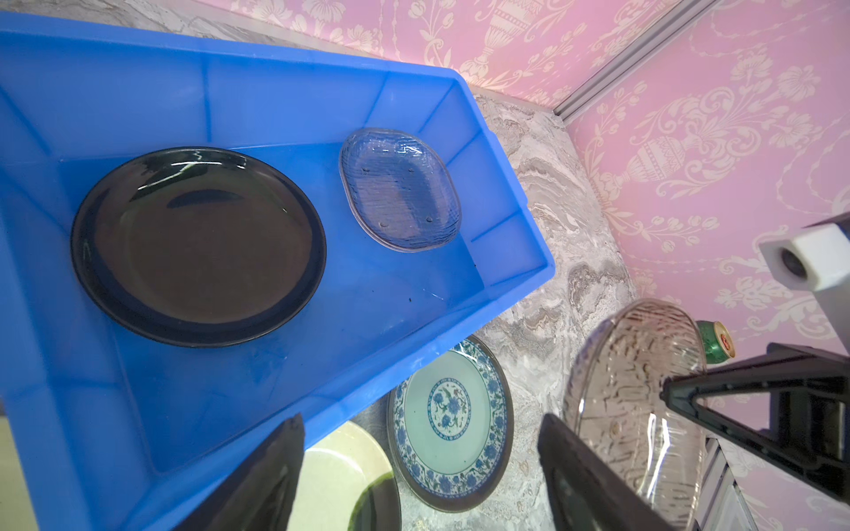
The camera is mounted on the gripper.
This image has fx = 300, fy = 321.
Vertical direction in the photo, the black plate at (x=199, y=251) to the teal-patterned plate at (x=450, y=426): down.
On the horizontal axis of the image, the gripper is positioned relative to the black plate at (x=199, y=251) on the right.
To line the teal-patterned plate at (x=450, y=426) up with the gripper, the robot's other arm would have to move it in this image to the left.
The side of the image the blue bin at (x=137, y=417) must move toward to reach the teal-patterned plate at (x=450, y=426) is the right.
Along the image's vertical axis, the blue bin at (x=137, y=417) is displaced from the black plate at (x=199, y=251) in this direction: down.
